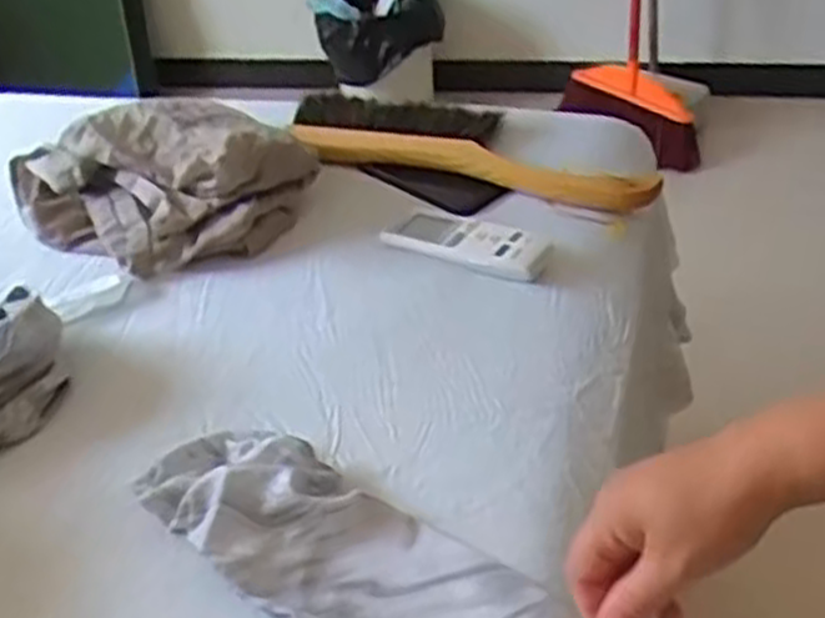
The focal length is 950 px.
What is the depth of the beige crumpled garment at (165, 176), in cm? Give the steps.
Edge pixels: (21, 216), (315, 151)
Real size ~ 28.9 cm
Apparent size = sqrt((315 - 21)**2 + (216 - 151)**2) = 301 px
Distance = focal length * real size / apparent size = 950 * 28.9 / 301 = 91.2 cm
